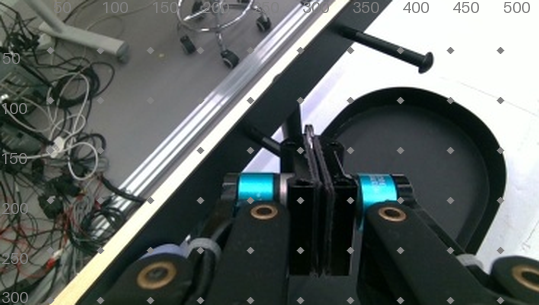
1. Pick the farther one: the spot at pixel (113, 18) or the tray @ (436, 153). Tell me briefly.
The spot at pixel (113, 18) is deeper.
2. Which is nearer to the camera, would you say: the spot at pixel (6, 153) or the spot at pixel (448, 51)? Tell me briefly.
the spot at pixel (448, 51)
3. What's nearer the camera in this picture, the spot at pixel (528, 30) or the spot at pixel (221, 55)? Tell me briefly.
The nearer one is the spot at pixel (528, 30).
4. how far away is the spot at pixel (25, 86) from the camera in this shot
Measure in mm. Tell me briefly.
It's 1259 mm away.
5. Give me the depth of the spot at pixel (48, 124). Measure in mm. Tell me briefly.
Approximately 1269 mm.
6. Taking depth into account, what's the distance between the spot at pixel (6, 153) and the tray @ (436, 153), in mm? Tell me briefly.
1350 mm
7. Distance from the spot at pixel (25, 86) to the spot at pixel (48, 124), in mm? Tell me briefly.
~171 mm
